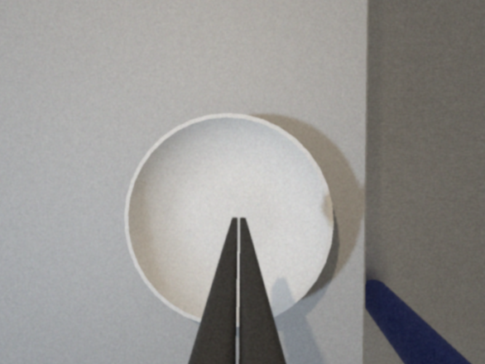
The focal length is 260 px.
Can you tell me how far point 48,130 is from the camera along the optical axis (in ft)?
0.844

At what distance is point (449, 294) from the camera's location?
0.750 meters

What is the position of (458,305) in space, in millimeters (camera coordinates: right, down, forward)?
(615, 350, 745)

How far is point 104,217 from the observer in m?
0.246

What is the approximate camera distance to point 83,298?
247 mm

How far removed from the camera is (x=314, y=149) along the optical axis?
219mm

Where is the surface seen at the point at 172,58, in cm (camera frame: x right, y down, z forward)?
(-6.3, -11.1, 24.0)

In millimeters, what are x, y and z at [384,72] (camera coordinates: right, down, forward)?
(429, -331, 793)

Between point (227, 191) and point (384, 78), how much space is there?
2.579 feet

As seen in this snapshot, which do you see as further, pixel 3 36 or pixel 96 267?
pixel 3 36

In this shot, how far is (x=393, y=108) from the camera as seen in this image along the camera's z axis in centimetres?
78.6

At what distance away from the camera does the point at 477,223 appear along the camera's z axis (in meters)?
0.744

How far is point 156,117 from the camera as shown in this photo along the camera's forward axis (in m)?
0.241

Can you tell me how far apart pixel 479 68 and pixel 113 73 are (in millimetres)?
976

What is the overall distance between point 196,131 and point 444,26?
0.944m

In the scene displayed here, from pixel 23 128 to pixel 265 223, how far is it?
25.2cm

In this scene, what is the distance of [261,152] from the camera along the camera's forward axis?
0.213m

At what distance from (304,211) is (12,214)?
27.7 cm

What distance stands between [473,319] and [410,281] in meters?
0.193
